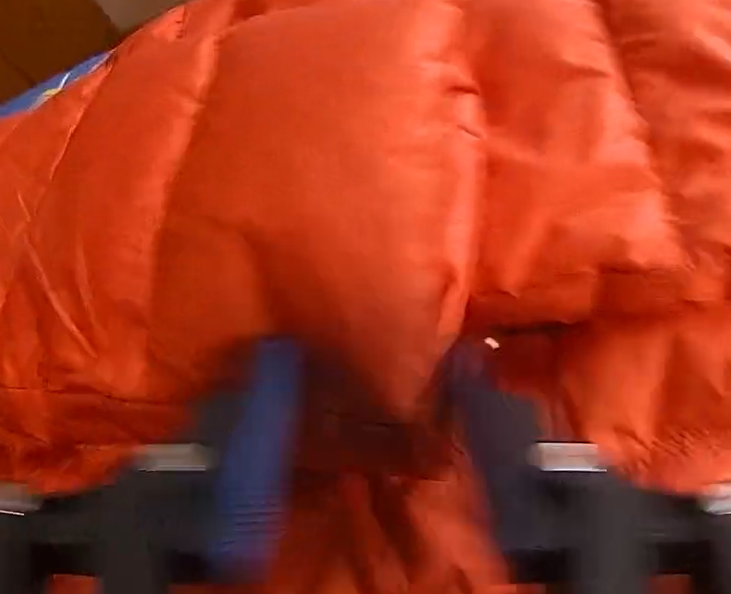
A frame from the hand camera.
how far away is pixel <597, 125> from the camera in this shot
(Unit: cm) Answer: Around 13.5 cm.
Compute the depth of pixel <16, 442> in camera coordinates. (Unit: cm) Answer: Around 19.2 cm.
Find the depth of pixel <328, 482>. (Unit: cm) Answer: Around 14.3 cm.
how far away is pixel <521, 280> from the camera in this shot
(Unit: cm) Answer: Around 13.1 cm.
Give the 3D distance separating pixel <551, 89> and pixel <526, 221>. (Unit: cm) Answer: Around 4.0 cm.
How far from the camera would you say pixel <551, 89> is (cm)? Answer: Around 14.2 cm.
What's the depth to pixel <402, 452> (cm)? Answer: Around 12.4 cm.
